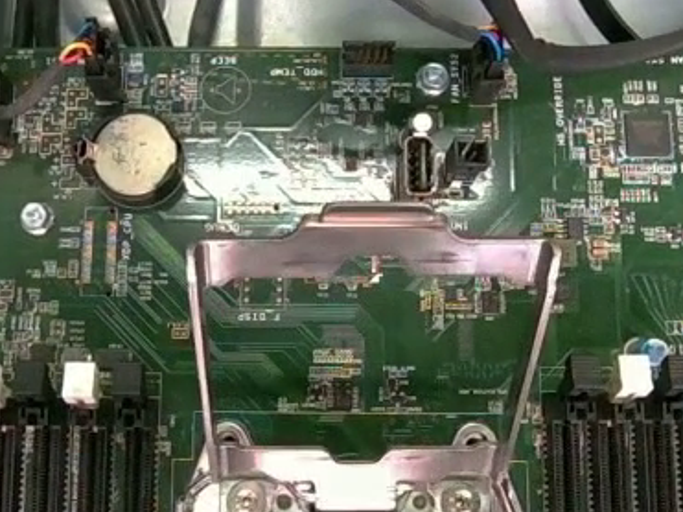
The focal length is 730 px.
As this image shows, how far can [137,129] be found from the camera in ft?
0.56

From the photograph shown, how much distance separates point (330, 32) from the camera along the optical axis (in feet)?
0.66

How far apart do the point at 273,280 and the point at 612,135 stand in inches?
3.52

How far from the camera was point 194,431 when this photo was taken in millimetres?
160

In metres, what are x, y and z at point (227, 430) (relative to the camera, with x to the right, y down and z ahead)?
(-0.026, 0.039, 0.160)

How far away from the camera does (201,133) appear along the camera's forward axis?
0.18 metres

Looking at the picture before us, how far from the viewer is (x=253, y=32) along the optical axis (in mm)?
203

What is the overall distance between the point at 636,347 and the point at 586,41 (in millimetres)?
84

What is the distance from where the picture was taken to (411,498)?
0.505 feet

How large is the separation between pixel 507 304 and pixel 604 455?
0.04 meters

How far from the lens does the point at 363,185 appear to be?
17.8 centimetres

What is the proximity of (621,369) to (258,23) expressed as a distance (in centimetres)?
12.8

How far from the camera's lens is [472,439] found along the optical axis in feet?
0.54

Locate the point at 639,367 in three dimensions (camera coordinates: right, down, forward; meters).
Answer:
(0.061, 0.023, 0.152)

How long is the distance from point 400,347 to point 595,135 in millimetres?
71

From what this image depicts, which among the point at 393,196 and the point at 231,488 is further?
the point at 393,196

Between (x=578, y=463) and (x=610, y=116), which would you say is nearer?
(x=578, y=463)

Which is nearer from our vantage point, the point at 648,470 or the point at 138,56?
the point at 648,470

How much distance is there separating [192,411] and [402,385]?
1.90 inches

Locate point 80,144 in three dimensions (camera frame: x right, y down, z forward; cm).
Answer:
(-6.1, -2.6, 16.9)

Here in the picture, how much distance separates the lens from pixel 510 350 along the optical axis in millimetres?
170
